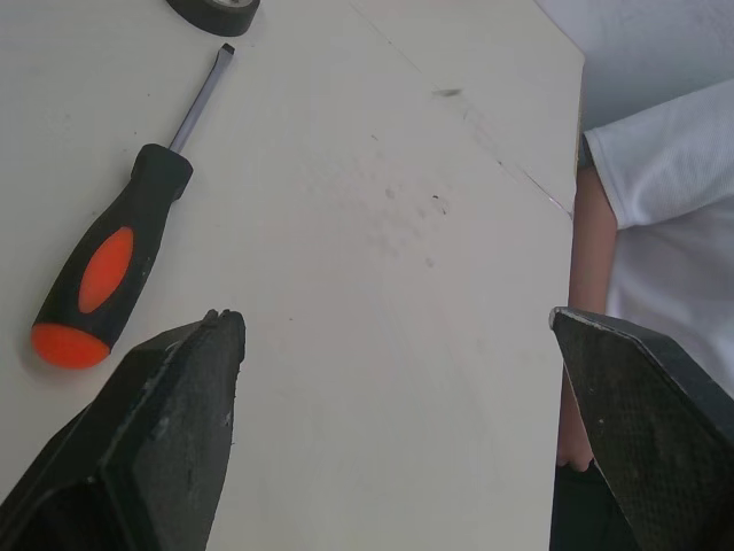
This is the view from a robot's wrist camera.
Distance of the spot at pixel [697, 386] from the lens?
About 6.3 cm.
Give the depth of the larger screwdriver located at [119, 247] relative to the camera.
About 15.7 cm.
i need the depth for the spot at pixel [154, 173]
About 17.6 cm.
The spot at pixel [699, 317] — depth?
About 51.5 cm.
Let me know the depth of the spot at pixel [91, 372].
About 14.9 cm.
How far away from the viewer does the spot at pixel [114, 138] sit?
About 18.5 cm.
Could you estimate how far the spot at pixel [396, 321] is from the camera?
About 23.8 cm.
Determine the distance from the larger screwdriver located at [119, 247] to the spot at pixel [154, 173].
About 3.6 cm.
